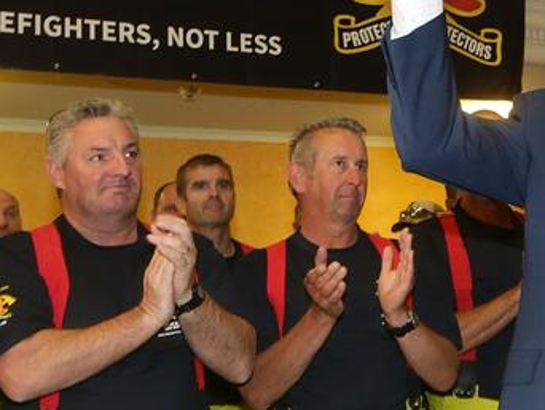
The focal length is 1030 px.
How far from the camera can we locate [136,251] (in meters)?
3.08

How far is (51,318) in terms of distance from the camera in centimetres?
286

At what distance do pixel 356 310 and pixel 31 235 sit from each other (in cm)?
113

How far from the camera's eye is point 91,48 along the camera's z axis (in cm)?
472

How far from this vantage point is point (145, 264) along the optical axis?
10.1 ft

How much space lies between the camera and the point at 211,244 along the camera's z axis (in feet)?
10.8

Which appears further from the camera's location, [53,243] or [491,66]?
[491,66]

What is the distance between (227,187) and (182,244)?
7.88 feet

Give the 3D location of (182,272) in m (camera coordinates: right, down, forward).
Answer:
(-0.23, 0.17, 2.68)

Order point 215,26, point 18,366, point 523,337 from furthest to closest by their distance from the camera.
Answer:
point 215,26 > point 18,366 > point 523,337

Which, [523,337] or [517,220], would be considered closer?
[523,337]

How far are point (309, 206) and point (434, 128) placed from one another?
176 cm

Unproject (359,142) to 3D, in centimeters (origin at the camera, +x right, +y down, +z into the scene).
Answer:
(31, -22, 369)

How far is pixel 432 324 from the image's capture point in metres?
3.50

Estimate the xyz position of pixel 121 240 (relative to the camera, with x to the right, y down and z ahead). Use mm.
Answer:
(-448, 104, 3086)

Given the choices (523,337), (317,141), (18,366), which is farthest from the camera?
(317,141)

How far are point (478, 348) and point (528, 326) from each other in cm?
209

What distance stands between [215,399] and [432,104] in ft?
8.25

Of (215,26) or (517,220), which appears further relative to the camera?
(215,26)

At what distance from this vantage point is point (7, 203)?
18.8ft

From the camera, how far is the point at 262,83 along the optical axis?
510 cm

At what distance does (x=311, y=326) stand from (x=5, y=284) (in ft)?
3.07

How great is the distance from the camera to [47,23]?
15.2ft
